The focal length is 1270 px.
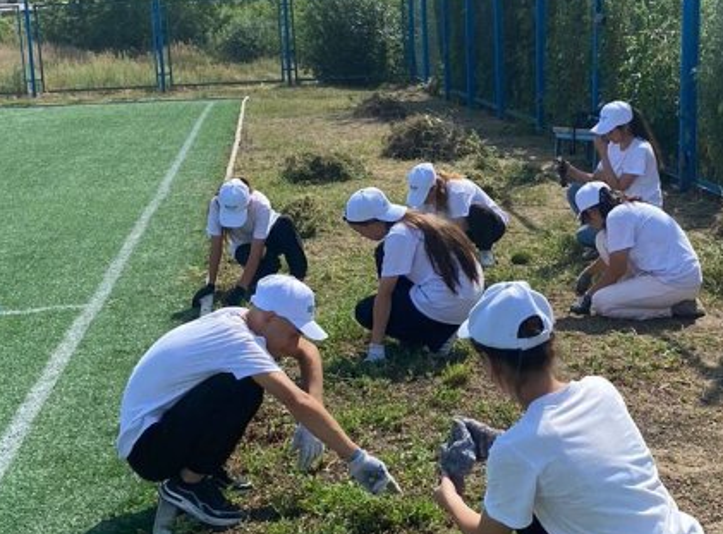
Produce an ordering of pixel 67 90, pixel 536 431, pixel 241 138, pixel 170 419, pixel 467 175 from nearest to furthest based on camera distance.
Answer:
pixel 536 431
pixel 170 419
pixel 467 175
pixel 241 138
pixel 67 90

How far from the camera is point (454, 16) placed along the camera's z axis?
26124mm

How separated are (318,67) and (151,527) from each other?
96.2 feet

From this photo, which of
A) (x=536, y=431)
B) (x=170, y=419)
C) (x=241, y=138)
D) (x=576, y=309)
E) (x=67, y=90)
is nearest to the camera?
(x=536, y=431)

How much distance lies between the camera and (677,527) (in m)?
3.37

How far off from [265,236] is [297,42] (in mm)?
26480

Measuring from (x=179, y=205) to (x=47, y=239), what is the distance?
2.03 meters

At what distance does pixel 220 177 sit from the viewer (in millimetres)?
15484

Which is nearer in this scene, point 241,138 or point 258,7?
point 241,138

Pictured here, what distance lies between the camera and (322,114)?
2420 cm

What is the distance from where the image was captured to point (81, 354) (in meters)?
7.61

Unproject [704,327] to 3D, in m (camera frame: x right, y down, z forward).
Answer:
(2.07, 0.36, 7.62)

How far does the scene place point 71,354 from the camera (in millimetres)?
7615

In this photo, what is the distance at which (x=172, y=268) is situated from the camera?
33.1ft

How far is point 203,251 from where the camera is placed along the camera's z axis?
10.7m

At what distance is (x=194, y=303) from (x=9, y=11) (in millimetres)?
27882

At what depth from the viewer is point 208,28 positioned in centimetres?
3664

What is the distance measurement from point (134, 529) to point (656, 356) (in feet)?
10.8

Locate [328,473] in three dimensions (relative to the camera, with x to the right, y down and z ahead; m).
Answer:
(-0.14, 0.90, 5.52)

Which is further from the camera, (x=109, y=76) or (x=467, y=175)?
(x=109, y=76)

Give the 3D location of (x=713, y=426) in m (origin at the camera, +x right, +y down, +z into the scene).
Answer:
(1.64, 0.74, 5.86)

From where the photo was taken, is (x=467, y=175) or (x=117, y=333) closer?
(x=117, y=333)

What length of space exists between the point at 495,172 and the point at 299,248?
600 centimetres
